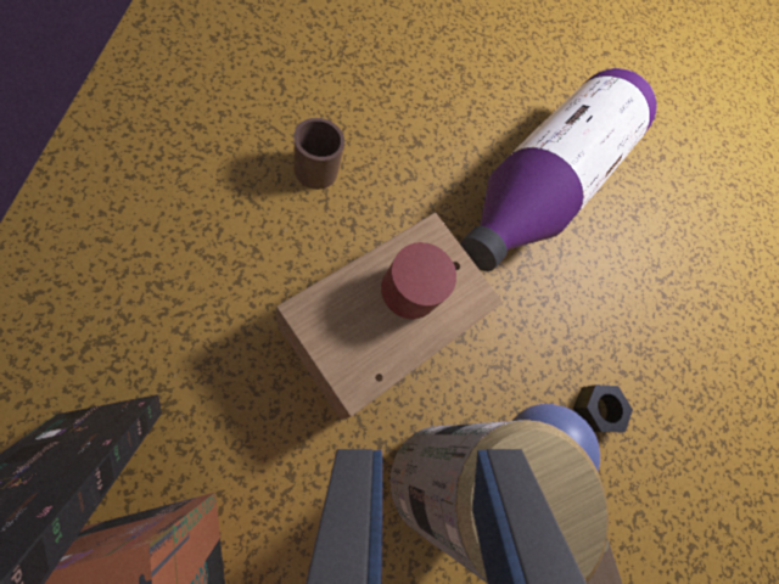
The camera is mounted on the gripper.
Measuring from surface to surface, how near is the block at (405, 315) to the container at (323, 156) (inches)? 2.8 inches
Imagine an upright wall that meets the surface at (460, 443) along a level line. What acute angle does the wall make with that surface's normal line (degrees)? 90 deg
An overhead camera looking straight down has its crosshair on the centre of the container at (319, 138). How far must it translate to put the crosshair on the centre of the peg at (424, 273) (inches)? 4.8 inches
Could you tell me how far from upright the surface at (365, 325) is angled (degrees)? 90 deg
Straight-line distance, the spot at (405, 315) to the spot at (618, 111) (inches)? 9.2 inches
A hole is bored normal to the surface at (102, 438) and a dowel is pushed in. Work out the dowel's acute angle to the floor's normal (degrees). 69 deg
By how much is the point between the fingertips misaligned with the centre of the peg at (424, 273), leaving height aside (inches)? 4.0 inches
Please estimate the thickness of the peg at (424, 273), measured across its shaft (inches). 1.5 inches
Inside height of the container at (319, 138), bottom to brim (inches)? 1.3 inches
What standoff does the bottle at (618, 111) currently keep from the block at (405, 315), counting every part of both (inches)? 0.4 inches
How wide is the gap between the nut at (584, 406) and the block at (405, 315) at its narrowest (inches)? 3.7 inches
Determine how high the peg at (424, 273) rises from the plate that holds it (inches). 1.2 inches
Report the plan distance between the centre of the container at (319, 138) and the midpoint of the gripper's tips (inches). 8.1 inches
